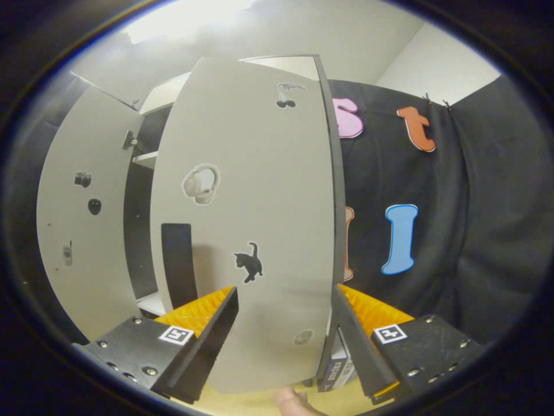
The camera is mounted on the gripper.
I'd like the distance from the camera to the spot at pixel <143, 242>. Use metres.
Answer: Close to 0.426 m.
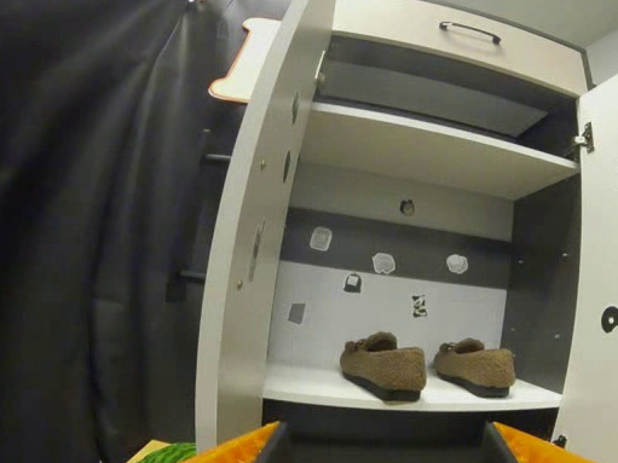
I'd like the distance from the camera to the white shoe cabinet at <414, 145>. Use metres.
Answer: Close to 0.601 m.
